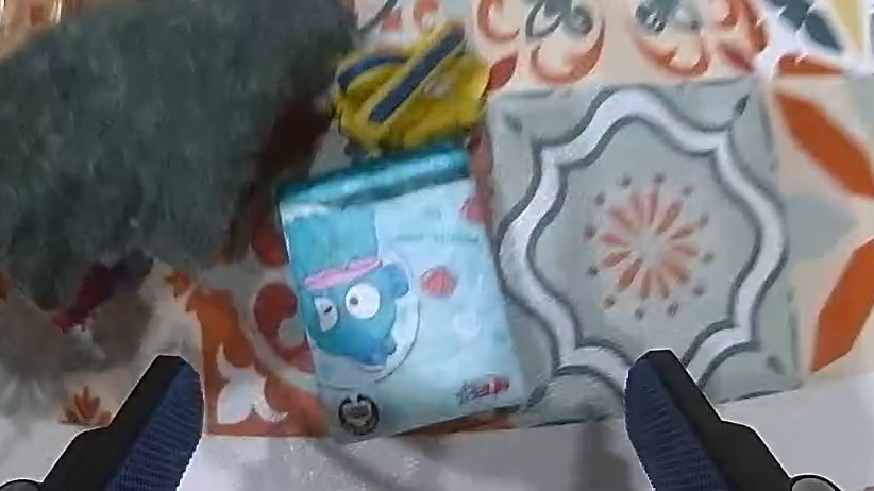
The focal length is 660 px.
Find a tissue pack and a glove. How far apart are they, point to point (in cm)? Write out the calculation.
Tissue pack: pixel (401, 285), depth ≈ 16.3 cm
Glove: pixel (157, 114), depth ≈ 15.6 cm
Offset in the image plane ≈ 7.5 cm
Depth offset = 16.3 − 15.6 = 0.7 cm
Straight-line distance = √(offset in the image plane² + depth offset²) = √(7.5² + 0.7²) = 7.5 cm
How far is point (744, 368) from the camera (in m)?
0.174
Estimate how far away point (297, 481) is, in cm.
18.2
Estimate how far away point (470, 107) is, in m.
0.185
